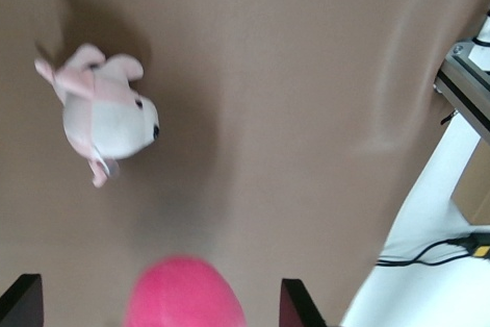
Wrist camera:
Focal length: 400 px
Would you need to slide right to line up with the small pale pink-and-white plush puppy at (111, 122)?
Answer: No
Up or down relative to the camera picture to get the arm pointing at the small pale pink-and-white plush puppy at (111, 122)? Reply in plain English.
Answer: Go up to aim at the small pale pink-and-white plush puppy at (111, 122).
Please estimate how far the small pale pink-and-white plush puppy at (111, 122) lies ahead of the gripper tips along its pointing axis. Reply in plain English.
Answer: Around 15.6 in to go.
